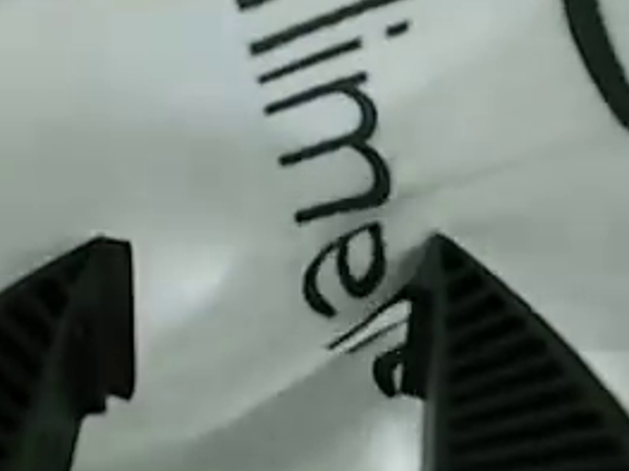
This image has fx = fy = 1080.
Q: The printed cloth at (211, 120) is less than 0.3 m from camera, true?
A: yes
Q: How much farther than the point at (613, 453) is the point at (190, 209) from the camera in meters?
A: about 0.041 m
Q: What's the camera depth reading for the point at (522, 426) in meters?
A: about 0.103 m
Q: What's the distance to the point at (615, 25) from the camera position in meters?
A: about 0.134 m
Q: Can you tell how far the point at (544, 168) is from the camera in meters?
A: about 0.143 m
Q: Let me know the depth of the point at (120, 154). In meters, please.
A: about 0.134 m
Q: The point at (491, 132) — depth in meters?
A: about 0.139 m
